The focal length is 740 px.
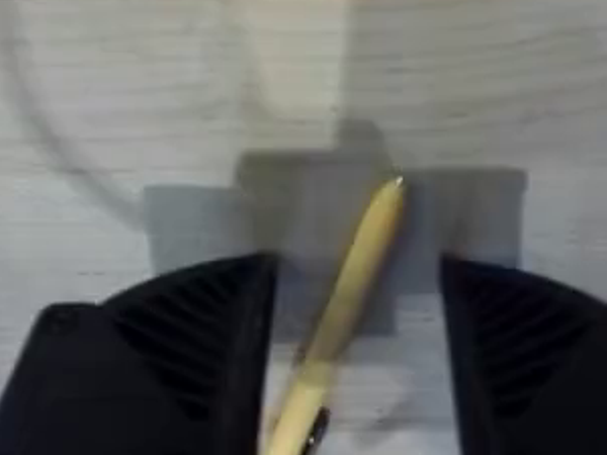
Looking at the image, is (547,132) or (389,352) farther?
(389,352)

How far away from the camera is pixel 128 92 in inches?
7.40

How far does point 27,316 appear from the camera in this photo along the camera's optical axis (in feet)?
0.729

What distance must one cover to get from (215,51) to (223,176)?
34 millimetres

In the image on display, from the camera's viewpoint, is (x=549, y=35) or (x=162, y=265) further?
(x=162, y=265)

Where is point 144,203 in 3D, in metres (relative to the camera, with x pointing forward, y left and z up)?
(0.203, 0.043, 0.007)

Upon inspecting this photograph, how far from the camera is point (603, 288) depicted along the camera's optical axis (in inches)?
8.24

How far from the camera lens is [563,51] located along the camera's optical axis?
6.99 inches

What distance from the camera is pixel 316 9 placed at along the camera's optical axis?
17.6cm

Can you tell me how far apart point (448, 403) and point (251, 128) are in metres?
0.108

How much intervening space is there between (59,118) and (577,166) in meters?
0.135

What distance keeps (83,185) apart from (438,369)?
0.116m

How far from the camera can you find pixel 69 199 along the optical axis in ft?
0.667

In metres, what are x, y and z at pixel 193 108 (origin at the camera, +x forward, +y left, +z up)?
(0.189, 0.028, 0.030)

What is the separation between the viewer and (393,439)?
240 millimetres

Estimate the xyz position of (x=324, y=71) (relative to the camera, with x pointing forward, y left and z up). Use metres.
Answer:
(0.183, -0.005, 0.039)

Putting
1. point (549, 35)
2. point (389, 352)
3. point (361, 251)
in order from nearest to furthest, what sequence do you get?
1. point (549, 35)
2. point (361, 251)
3. point (389, 352)

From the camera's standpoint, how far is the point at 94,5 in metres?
0.178

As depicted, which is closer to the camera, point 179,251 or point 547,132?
point 547,132

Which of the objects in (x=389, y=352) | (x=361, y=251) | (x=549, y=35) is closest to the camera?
(x=549, y=35)

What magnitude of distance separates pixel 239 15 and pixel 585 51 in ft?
0.279

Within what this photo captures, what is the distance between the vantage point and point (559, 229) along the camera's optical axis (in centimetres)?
20.1

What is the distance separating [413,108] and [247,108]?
1.66 inches
